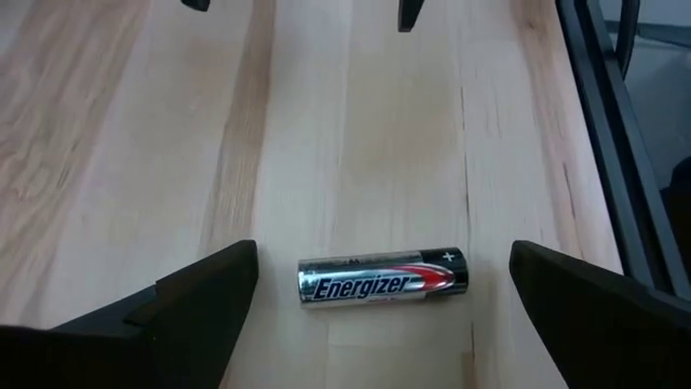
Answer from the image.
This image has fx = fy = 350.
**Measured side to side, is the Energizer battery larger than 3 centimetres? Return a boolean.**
False

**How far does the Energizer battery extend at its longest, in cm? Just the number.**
5.0

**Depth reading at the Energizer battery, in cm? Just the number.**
10.3

